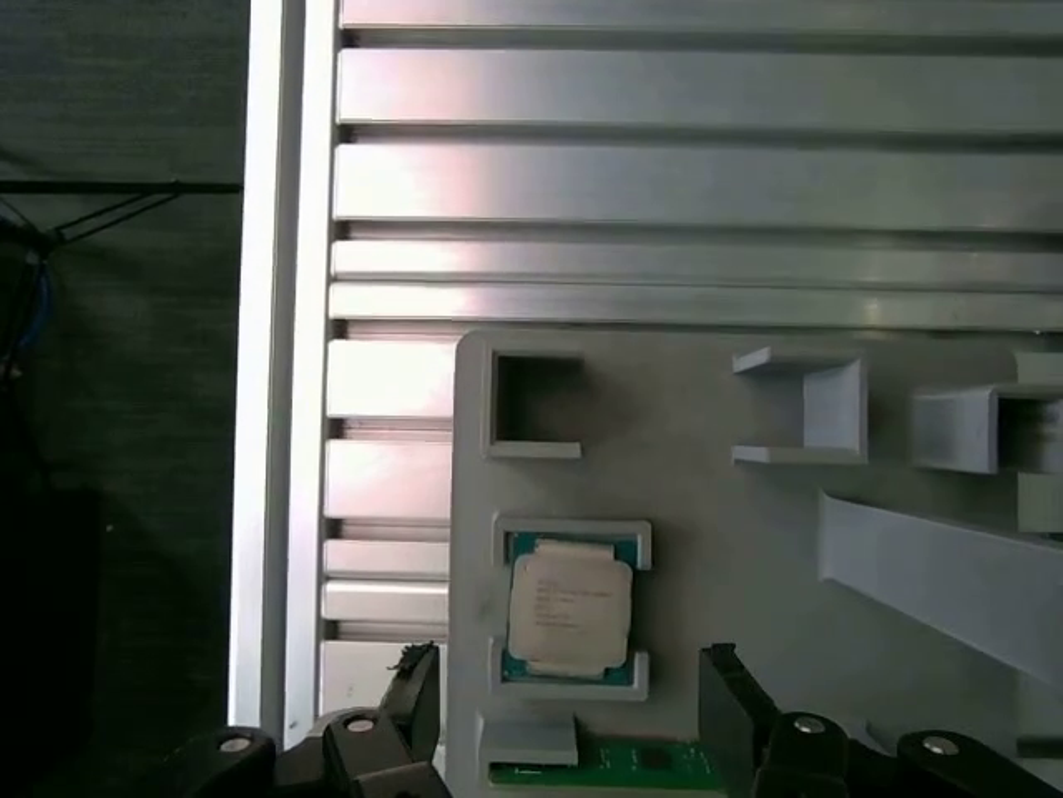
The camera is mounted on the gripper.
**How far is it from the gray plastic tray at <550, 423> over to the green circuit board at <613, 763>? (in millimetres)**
125 millimeters

